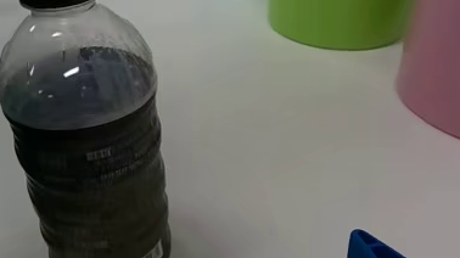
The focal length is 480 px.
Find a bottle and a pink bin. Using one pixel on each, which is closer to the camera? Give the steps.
Bottle: pixel (78, 95), depth ≈ 18.4 cm
Pink bin: pixel (431, 77), depth ≈ 35.7 cm
Compare the depths: 18.4 < 35.7
Closer: bottle
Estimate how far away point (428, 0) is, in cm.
34.6
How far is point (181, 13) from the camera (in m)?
0.567
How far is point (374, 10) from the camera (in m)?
0.448
